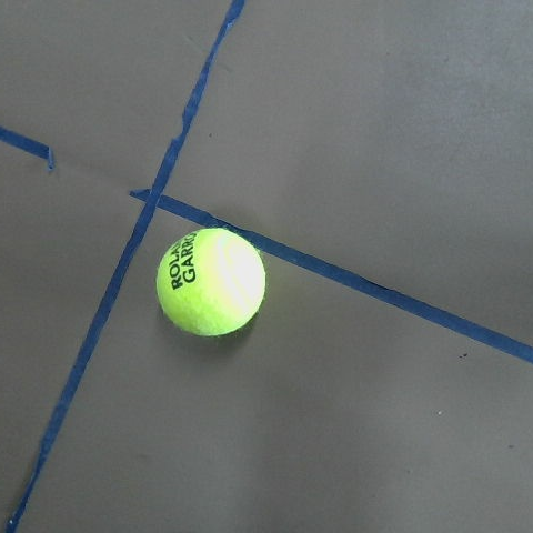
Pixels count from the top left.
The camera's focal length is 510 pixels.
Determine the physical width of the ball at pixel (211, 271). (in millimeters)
Something like 66 millimeters.
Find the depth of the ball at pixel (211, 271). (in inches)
Somewhere near 11.8 inches.
